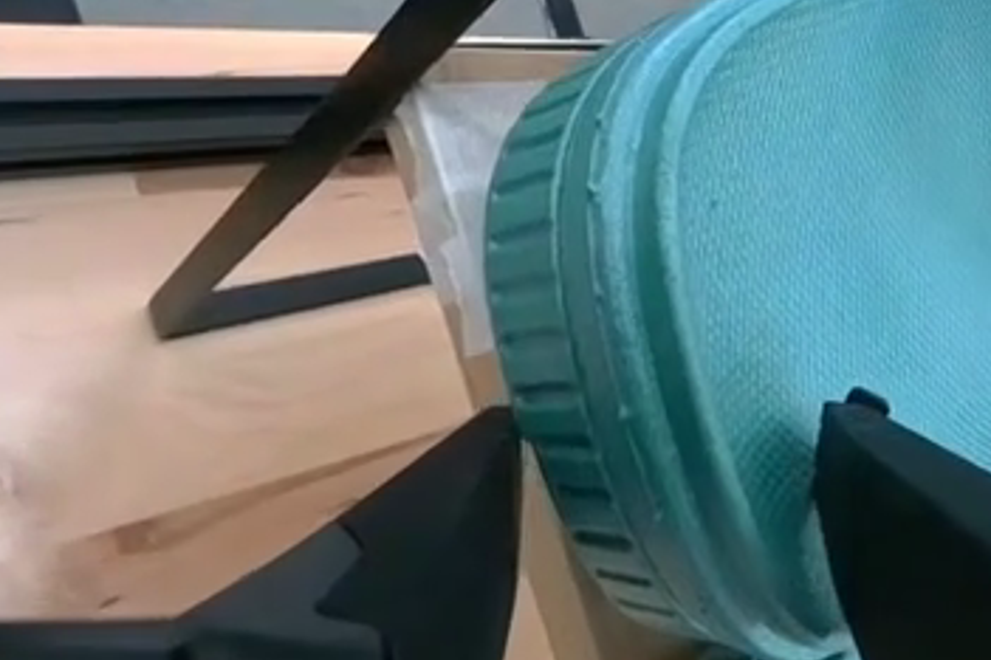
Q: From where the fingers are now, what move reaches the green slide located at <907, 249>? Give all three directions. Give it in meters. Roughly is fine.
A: 0.04 m to the right; 0.01 m up; 0.04 m forward
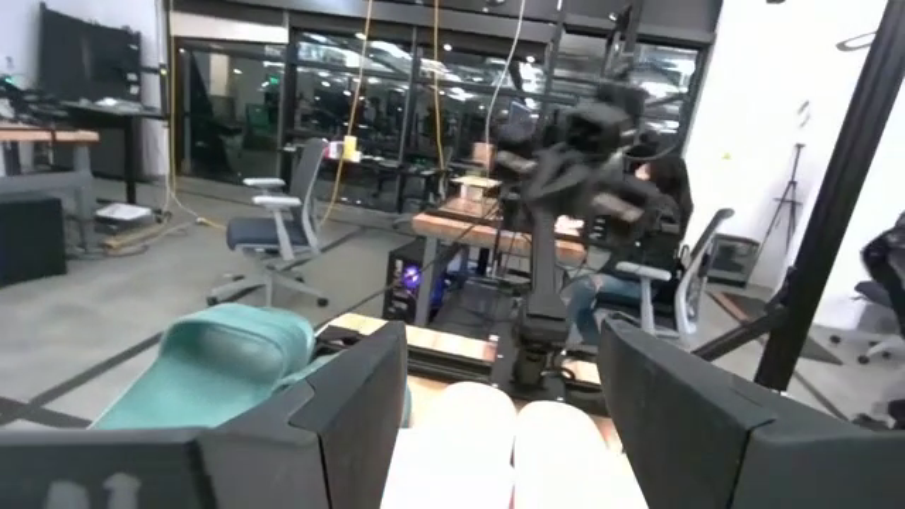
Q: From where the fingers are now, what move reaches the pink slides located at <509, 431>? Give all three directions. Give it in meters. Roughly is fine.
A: 0.03 m to the right; 0.22 m down; 0.22 m forward
